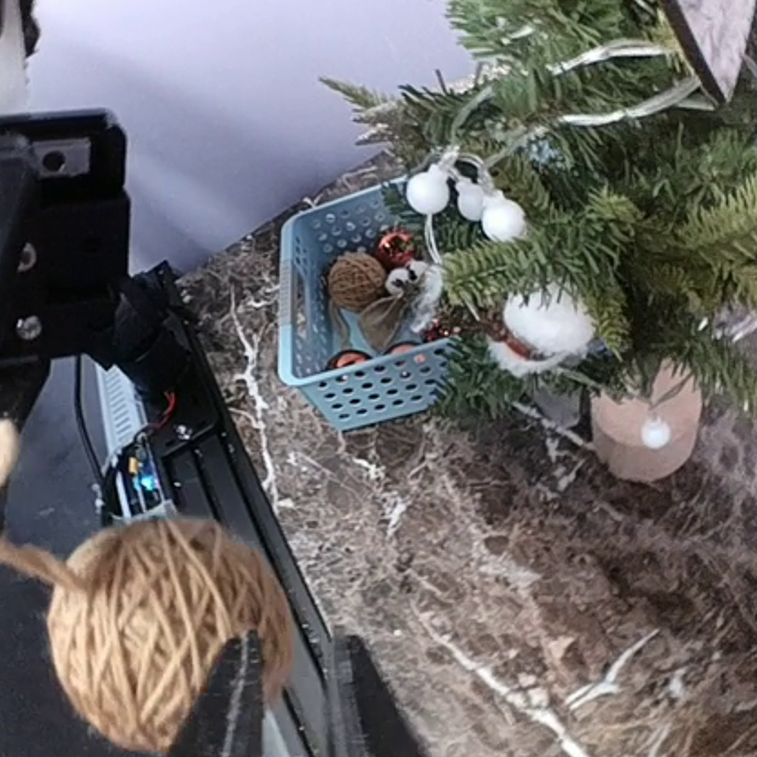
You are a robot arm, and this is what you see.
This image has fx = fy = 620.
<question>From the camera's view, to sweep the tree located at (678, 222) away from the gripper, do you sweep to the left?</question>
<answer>no</answer>
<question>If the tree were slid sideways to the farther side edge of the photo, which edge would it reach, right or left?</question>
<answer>left</answer>
